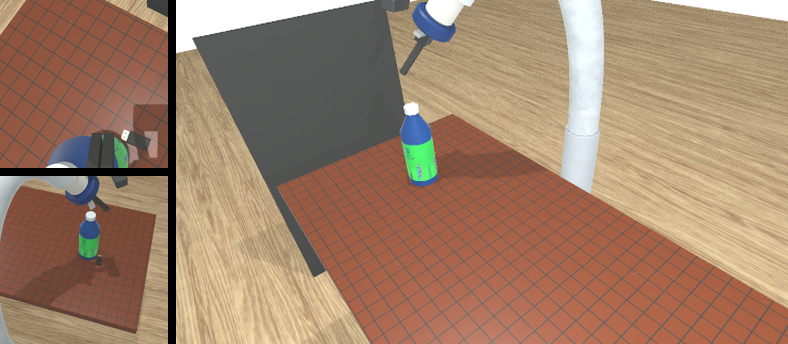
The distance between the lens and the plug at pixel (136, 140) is 32.7 cm.
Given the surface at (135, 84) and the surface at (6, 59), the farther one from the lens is the surface at (6, 59).
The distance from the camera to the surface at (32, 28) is 42.2 cm.
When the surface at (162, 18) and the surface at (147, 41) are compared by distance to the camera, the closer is the surface at (147, 41).
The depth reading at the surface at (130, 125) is 34.1 cm.
